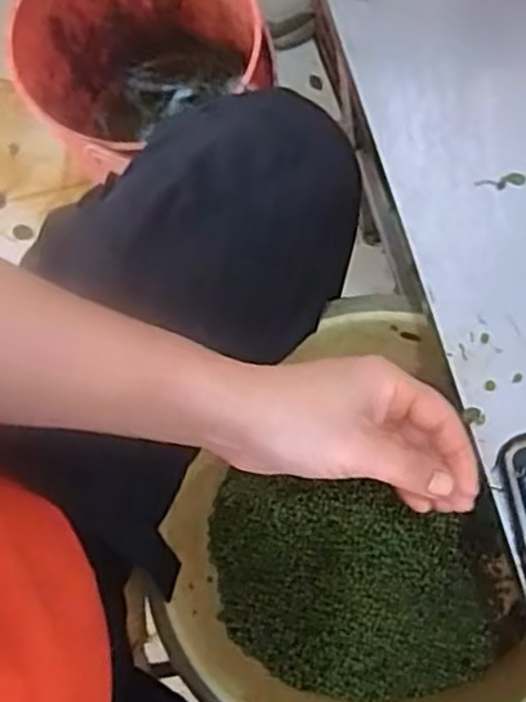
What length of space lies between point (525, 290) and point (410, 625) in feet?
1.008

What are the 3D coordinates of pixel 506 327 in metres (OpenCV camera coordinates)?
(0.166, -0.015, 0.517)

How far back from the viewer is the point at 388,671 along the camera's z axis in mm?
636

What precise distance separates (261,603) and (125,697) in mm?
165

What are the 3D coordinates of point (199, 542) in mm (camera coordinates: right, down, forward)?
(-54, 169, 669)

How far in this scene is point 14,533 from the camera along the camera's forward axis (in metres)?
0.440

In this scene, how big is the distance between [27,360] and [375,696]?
1.412ft

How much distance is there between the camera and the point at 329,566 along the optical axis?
25.64 inches

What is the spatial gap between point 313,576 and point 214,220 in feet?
1.016

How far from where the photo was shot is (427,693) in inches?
25.16

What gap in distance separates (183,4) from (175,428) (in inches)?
27.76

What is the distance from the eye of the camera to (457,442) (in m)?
0.410

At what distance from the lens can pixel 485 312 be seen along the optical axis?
52.2 centimetres

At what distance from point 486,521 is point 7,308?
0.466m

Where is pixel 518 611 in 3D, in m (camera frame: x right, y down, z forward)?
(0.232, 0.238, 0.649)

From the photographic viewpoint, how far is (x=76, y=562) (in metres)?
0.481

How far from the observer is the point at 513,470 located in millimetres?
467

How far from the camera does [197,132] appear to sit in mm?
543
